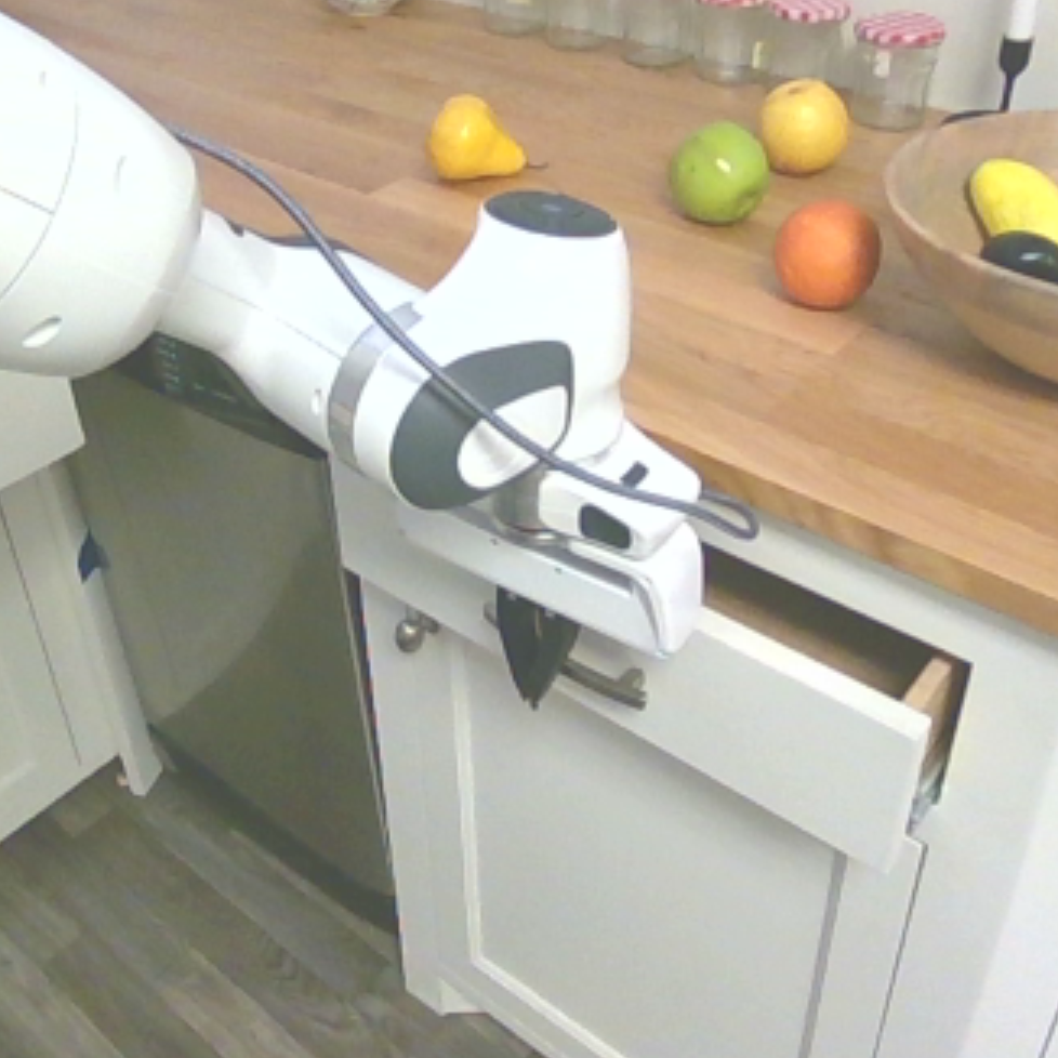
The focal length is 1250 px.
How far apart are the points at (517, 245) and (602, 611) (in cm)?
23.6
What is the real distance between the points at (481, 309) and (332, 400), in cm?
8.3
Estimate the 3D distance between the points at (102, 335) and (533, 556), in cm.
37.4
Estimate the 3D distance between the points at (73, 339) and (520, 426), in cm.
23.9
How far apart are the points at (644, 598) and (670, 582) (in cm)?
2.6
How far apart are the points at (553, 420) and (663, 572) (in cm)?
12.2
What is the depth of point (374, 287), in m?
0.614
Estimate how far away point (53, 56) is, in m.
0.378
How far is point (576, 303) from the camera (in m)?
0.610
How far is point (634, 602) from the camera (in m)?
0.697
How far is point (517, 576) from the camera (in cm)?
74.9
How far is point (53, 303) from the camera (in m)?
0.385
